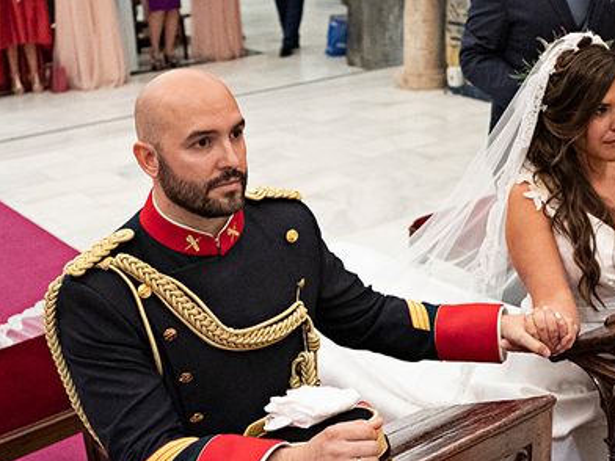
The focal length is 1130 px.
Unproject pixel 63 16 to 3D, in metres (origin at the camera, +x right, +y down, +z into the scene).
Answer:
(-2.05, -1.81, 9.58)

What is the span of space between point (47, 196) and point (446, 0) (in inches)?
147

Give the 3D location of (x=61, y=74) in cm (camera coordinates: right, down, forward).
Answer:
(-211, -134, 977)

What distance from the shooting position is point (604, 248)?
2671 millimetres

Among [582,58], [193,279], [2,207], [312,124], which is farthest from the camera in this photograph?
[312,124]

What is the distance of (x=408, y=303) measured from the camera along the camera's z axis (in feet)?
7.54

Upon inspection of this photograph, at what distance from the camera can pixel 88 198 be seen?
670cm

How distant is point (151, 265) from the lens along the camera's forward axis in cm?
197

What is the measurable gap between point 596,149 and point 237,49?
8.46 m

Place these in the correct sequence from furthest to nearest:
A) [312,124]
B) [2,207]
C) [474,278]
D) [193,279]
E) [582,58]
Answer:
[312,124] > [2,207] > [474,278] > [582,58] > [193,279]

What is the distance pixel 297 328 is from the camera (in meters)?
2.08

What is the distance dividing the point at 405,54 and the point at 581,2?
537 centimetres

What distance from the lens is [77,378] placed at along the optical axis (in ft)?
6.31

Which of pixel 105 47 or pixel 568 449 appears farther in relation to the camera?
pixel 105 47

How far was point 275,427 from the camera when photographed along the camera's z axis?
1904 mm

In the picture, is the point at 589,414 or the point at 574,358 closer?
the point at 574,358

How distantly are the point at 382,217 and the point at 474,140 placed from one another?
65.4 inches

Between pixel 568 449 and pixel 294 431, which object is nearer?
pixel 294 431

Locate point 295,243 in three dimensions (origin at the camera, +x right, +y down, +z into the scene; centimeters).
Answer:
(-2, 3, 215)

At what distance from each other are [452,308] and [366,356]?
1.18 meters

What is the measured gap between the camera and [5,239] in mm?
6095

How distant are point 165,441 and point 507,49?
8.04 feet

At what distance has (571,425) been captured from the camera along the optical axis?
9.04 ft
